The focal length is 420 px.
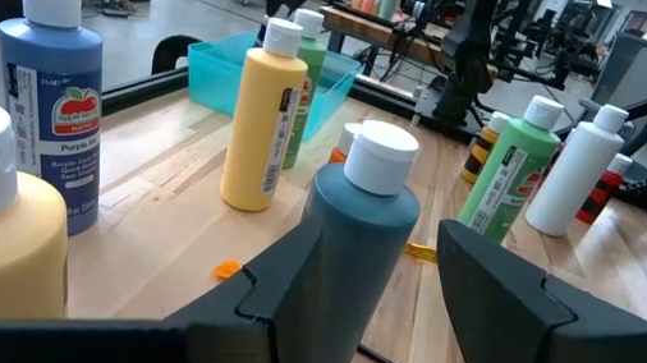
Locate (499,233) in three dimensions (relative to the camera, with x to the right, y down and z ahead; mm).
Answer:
(178, 52, 410)

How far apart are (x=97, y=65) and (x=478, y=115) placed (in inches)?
27.01

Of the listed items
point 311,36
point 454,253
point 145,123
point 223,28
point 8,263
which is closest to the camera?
point 454,253

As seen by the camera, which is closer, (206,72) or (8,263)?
(8,263)

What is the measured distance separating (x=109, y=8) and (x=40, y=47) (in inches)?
142.60

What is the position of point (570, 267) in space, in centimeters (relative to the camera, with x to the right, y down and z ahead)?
(29.6, 10.3, 47.9)

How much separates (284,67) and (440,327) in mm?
244

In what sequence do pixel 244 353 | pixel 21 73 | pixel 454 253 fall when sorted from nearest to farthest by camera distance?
pixel 244 353 → pixel 454 253 → pixel 21 73

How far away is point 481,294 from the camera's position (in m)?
0.08

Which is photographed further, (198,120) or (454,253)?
(198,120)

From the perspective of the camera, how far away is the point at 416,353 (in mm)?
303

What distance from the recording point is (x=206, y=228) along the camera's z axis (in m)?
0.37

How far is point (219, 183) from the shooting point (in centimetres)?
43.3

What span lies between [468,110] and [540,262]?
14.66 inches

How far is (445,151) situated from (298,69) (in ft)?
1.41

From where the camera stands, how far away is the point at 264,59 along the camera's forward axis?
336mm

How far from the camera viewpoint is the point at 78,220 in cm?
31.1

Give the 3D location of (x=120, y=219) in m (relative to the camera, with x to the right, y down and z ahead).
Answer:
(-0.165, 0.031, 0.347)

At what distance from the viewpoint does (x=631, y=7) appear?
330.2 cm

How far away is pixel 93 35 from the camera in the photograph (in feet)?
0.88

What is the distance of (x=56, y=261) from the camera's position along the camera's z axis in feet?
0.48

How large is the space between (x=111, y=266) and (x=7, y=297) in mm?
177

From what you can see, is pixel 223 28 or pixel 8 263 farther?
pixel 223 28
